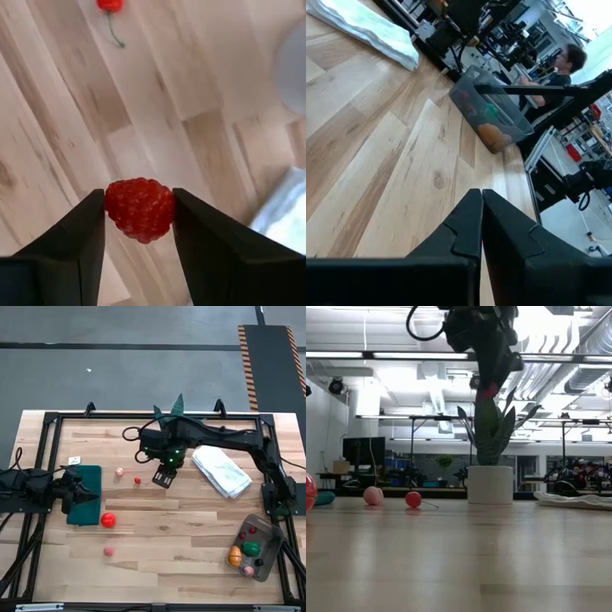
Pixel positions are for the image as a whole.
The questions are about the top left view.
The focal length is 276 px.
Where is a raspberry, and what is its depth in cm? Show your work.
Position in the image: (139, 208)
Opposite edges: (139, 178), (139, 242)
Span in the image = 242 - 178 = 64 px
Physical span ≈ 2.4 cm
Depth = focal length * physical span / span in the image = 276 * 2.4 / 64 = 10.3 cm
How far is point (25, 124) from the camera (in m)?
0.278
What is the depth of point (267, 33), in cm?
23.7
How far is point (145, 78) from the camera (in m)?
0.255
